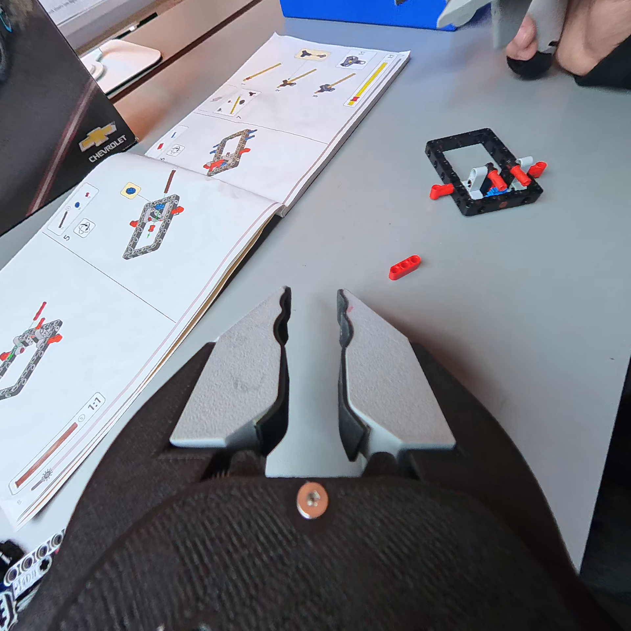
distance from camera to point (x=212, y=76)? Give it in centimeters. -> 35
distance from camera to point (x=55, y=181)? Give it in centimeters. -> 27
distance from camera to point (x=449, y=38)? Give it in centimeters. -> 32
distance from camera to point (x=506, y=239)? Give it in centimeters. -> 19
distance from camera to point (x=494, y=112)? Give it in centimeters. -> 25
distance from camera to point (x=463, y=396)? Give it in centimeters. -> 7
